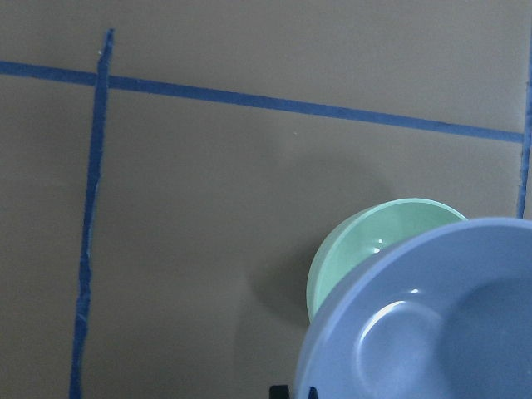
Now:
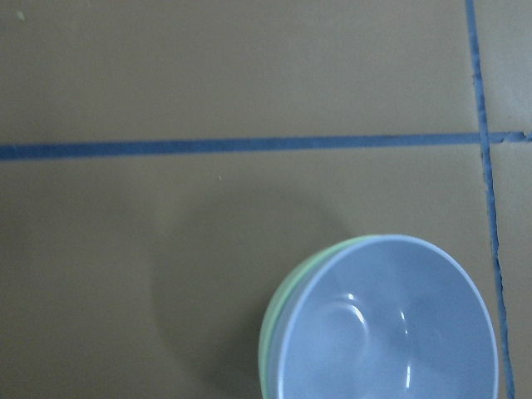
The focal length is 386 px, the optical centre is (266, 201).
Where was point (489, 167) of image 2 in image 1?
[526, 165]
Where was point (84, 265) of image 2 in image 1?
[179, 187]
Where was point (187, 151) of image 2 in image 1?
[273, 107]
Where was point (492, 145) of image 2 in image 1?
out of view
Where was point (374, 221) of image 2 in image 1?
[417, 194]
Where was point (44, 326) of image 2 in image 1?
[142, 229]
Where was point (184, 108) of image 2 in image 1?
[276, 71]
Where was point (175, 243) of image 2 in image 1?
[252, 182]
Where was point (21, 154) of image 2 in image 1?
[142, 87]
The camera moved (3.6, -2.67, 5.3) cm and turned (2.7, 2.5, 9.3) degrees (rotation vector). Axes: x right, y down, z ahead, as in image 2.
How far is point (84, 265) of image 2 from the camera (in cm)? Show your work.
In image 1: (179, 187)
Lens distortion: small
Without the rotation = (179, 187) rotated by (-2.7, -2.5, -9.3) degrees = (162, 221)
Disparity in x = 162 - 84 = 78 px
Pixels from centre = 162 - 266 = -104 px
Depth = (focal length × move right - pixels from centre × move ahead) / disparity = (386 × 3.6 - (-104) × 5.3) / 78 = (1389.6 - (-551.2)) / 78 = 1940.8 / 78 = 24.9 cm
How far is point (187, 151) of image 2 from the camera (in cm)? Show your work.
In image 1: (273, 107)
Lens distortion: small
Without the rotation = (273, 107) rotated by (-2.7, -2.5, -9.3) degrees = (243, 127)
Disparity in x = 243 - 187 = 56 px
Pixels from centre = 243 - 266 = -23 px
Depth = (focal length × move right - pixels from centre × move ahead) / disparity = (386 × 3.6 - (-23) × 5.3) / 56 = (1389.6 - (-121.9)) / 56 = 1511.5 / 56 = 27.0 cm
